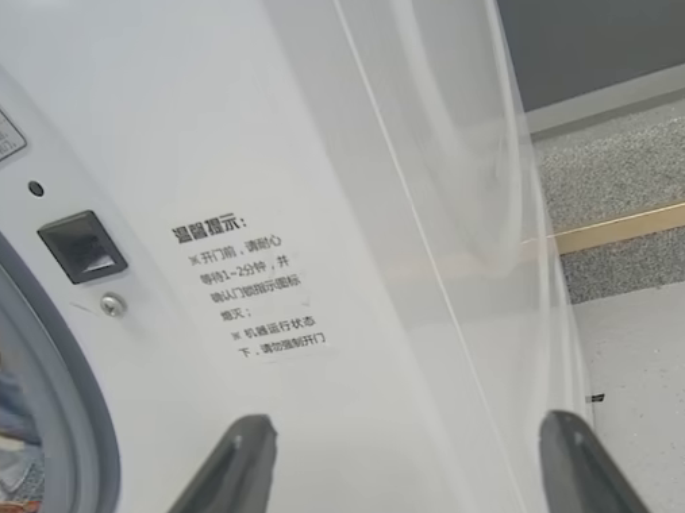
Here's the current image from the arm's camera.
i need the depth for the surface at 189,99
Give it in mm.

191 mm.

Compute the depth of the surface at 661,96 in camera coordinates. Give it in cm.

117.4 cm.

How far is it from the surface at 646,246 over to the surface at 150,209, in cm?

85.2 cm.

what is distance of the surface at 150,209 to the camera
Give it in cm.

20.9 cm.

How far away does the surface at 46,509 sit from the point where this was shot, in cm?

34.4 cm.

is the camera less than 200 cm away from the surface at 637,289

Yes.

